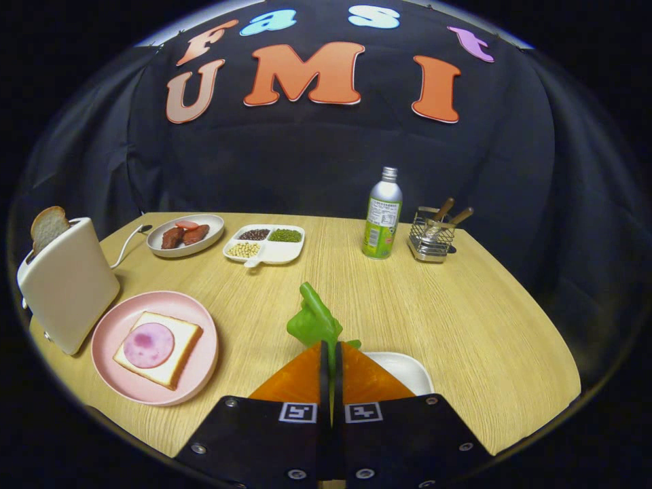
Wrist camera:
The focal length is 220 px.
What would you say the width of the bottle is, in centimeters? Digits only.

6.5

In the actual world, the white tray seen at x=408, y=370 is how far from the grey dish seen at x=185, y=235, in centimeters? Digits only.

56.6

How far off is the grey dish from whoever took this picture, in centimeters? Digits only.

47.1

Could you estimate how far the bottle is from the camera, in centimeters? Digits only.

41.5

